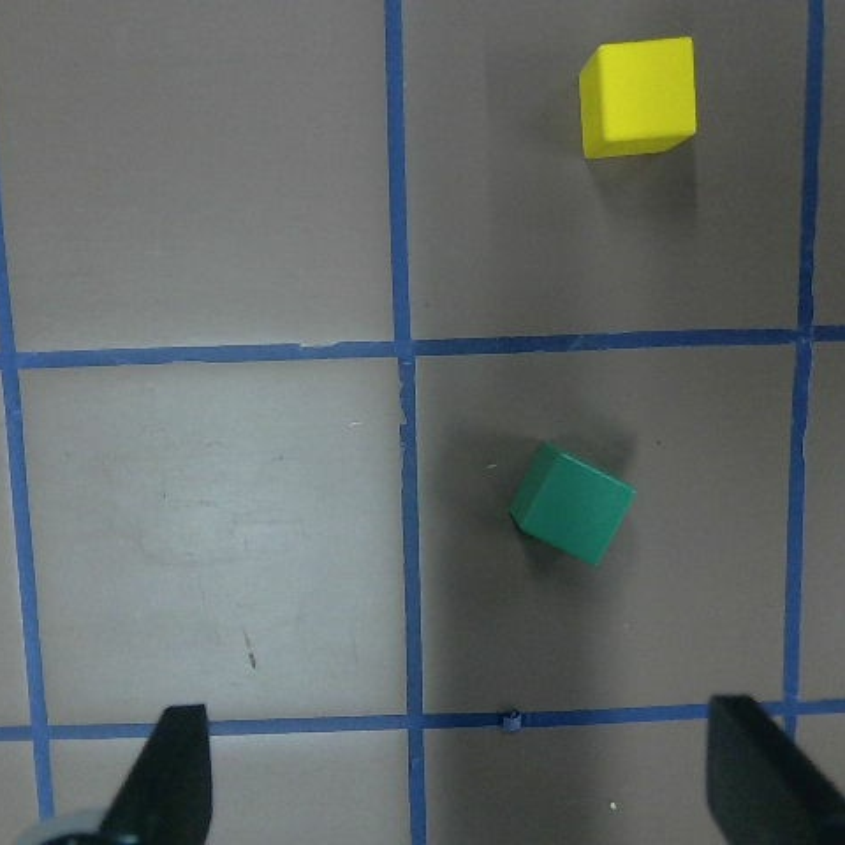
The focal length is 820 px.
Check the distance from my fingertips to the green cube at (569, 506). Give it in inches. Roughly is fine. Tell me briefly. About 12 in.
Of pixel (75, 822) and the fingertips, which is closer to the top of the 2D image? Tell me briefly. The fingertips are closer to the top edge than pixel (75, 822).
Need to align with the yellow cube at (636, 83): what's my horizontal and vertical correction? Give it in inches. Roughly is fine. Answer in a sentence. Shift 5 in right and 8 in up.
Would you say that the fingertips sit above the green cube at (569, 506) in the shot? No.
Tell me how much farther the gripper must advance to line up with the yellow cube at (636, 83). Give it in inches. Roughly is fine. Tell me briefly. Approximately 12 in.
